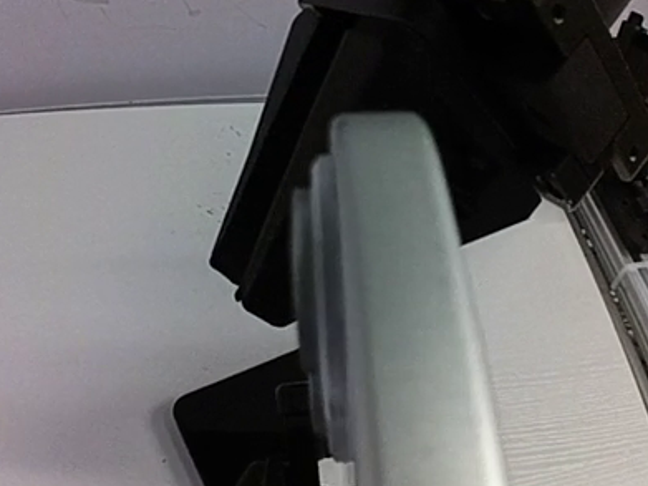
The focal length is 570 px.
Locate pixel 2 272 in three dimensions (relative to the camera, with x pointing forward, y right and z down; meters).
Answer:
(0.400, -0.255, 0.028)

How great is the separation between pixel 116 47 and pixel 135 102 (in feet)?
0.22

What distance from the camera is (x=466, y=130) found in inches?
4.91

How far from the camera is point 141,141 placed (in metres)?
0.51

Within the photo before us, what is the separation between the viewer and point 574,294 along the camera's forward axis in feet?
1.30

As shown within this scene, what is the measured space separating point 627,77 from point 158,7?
506 millimetres

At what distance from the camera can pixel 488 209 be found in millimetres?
140

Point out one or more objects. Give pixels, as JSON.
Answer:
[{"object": "grey plate", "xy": [390, 438]}]

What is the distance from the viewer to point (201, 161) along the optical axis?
49.0 cm

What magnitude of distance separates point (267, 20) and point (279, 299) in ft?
1.51

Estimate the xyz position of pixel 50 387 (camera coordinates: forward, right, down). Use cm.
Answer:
(33.9, -18.1, 9.8)

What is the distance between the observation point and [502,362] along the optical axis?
35.8 centimetres

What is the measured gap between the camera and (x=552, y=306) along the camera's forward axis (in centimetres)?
38.9

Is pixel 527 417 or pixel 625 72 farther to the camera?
pixel 527 417

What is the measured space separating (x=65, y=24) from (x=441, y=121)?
1.720 feet

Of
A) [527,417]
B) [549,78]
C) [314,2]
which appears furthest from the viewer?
[527,417]

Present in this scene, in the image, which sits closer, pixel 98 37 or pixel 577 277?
pixel 577 277

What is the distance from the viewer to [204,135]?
51.8cm
